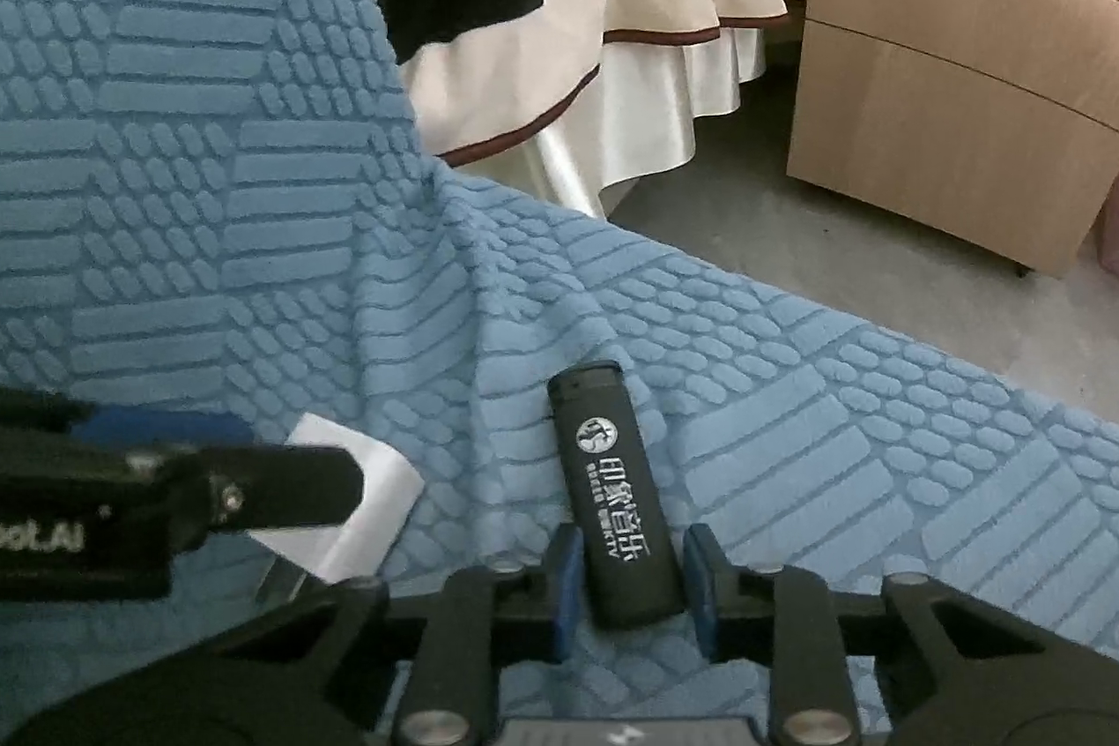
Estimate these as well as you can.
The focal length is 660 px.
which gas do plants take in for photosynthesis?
Carbon dioxide
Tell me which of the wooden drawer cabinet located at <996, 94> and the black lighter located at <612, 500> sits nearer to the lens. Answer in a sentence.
The black lighter is in front.
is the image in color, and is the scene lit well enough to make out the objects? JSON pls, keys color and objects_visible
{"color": true, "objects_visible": true}
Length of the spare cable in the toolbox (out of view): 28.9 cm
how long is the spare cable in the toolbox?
28.9 cm
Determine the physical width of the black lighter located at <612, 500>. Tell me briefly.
Just about 24 millimetres.
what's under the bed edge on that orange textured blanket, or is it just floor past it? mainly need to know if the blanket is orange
No, the blanket is blue
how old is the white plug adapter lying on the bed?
Can't tell its age from a photo.
